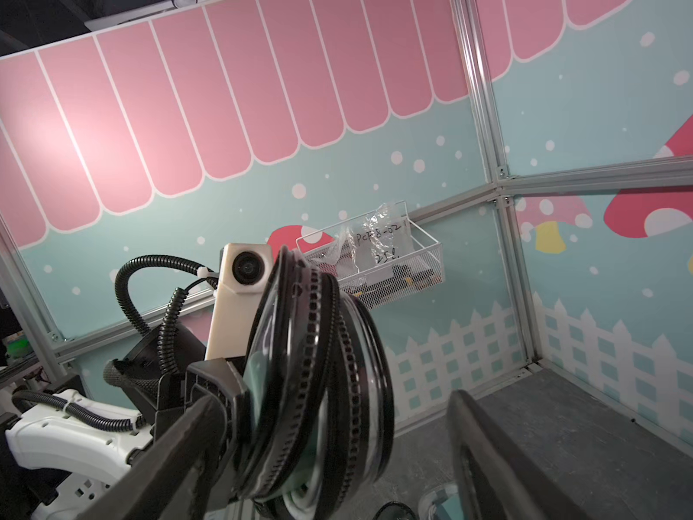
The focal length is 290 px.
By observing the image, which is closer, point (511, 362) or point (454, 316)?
point (454, 316)

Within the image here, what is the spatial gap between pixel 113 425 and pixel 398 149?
0.642 meters

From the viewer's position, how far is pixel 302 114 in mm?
603

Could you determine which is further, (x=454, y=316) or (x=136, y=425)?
(x=454, y=316)

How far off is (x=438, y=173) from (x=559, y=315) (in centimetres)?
40.7

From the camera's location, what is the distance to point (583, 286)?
0.611m

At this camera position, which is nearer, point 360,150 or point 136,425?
point 136,425

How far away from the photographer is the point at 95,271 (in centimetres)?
56.4

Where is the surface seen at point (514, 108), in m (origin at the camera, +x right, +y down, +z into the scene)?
(0.348, -0.295, 0.620)

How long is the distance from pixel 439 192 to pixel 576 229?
266 mm

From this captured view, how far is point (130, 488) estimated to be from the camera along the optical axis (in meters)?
0.061

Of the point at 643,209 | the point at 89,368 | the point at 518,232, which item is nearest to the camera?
the point at 643,209

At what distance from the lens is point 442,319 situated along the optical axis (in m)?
0.746

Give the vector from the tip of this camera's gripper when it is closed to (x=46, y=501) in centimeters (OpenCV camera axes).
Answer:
(-31.5, 19.2, 20.1)

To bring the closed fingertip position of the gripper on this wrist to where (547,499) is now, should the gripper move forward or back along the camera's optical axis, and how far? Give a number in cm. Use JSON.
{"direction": "back", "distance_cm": 3.5}

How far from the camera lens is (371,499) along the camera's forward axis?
0.063 m

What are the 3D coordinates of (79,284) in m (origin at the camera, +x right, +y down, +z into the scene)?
(-0.546, 0.046, 0.561)

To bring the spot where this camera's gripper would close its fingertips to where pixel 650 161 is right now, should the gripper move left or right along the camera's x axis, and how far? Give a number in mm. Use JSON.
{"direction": "right", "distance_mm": 421}

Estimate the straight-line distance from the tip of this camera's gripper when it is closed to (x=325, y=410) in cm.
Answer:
0.3

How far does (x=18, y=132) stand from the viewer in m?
0.500

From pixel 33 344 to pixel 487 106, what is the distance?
1050 millimetres

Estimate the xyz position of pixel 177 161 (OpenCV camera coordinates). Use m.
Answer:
(-0.344, -0.186, 0.566)

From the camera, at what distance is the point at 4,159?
0.502m

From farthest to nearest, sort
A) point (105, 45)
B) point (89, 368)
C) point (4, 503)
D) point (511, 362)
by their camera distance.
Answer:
point (511, 362) > point (89, 368) > point (105, 45) > point (4, 503)

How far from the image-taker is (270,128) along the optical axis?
0.594 meters

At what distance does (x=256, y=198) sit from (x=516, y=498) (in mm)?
615

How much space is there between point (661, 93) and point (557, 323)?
1.518 feet
